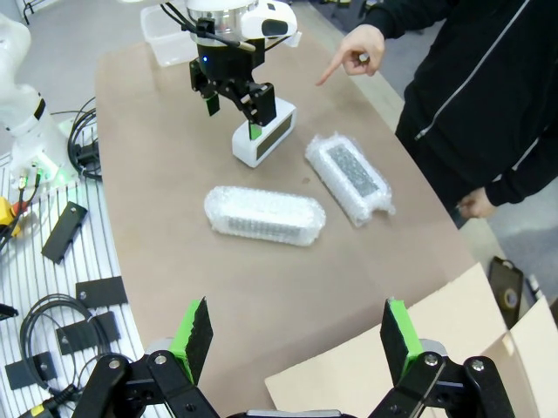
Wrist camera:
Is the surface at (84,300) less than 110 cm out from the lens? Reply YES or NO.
YES
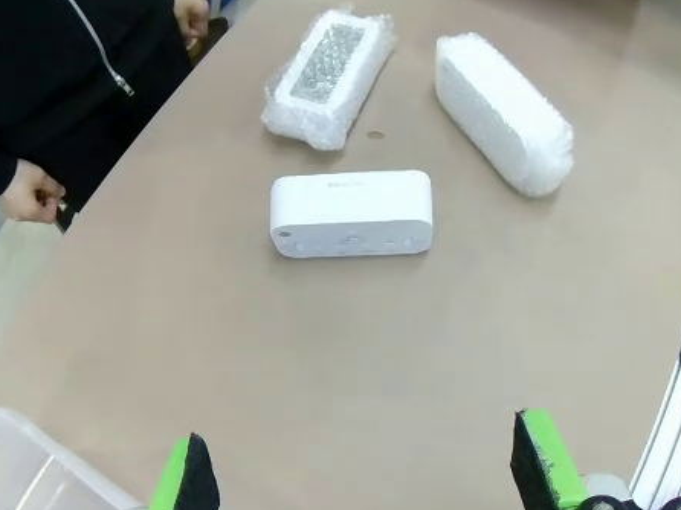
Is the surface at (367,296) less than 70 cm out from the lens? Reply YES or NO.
YES
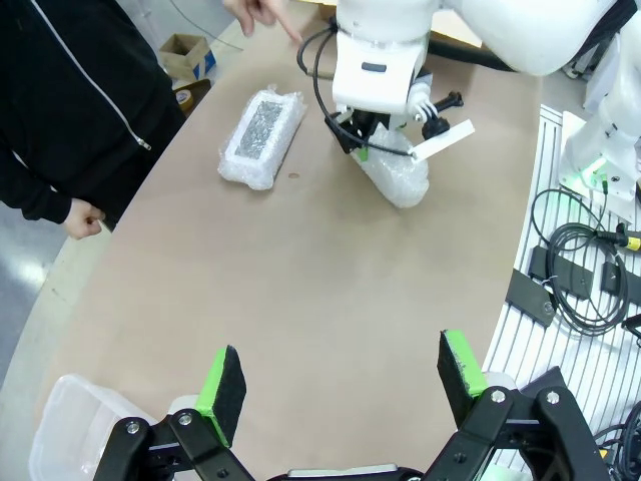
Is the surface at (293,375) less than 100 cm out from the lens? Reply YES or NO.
YES
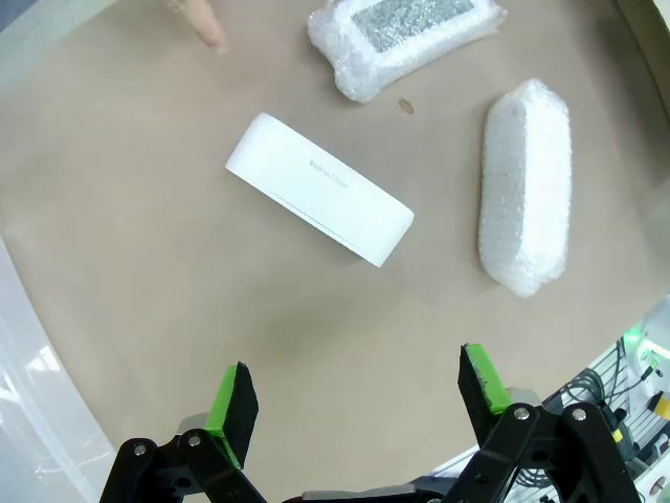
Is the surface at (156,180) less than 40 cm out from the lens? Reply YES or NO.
YES
